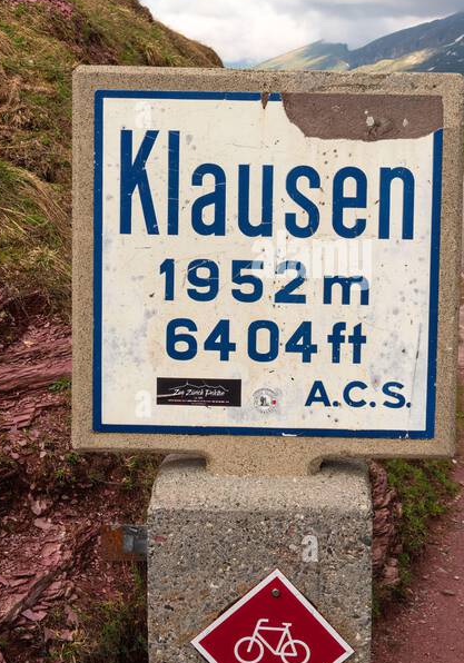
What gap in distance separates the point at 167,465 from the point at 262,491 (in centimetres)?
29

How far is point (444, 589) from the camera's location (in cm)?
573

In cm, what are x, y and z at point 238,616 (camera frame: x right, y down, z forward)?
(2, 73, 270)

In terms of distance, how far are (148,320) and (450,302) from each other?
2.61 feet

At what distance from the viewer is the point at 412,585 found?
18.7ft

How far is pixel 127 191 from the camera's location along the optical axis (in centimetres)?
274

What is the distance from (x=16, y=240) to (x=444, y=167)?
3814 mm

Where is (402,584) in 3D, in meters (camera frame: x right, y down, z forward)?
(0.92, 1.36, 5.61)

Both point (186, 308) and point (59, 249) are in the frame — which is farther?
point (59, 249)

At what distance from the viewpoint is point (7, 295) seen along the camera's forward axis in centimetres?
559

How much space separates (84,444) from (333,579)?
749mm

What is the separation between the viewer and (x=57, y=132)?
323 inches

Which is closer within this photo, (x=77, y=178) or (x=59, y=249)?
(x=77, y=178)

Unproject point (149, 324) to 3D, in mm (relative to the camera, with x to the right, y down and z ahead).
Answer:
(-216, -20, 2800)

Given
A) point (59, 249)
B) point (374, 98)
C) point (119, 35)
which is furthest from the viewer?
point (119, 35)

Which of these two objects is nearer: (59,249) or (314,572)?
(314,572)

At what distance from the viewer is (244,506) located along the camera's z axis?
8.80 ft

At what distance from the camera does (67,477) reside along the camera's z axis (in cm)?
475

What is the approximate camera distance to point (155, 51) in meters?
13.0

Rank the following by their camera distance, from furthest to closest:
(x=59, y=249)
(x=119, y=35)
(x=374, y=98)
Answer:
1. (x=119, y=35)
2. (x=59, y=249)
3. (x=374, y=98)

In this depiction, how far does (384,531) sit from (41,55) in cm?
575

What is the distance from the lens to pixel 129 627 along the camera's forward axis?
438cm

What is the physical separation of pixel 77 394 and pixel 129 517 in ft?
6.73
